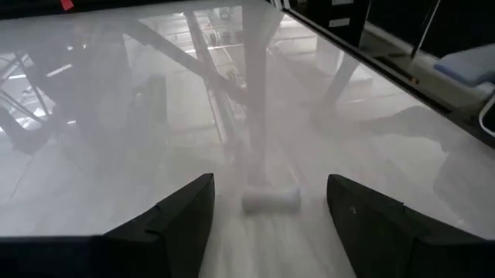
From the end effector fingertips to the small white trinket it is 0.7 cm.
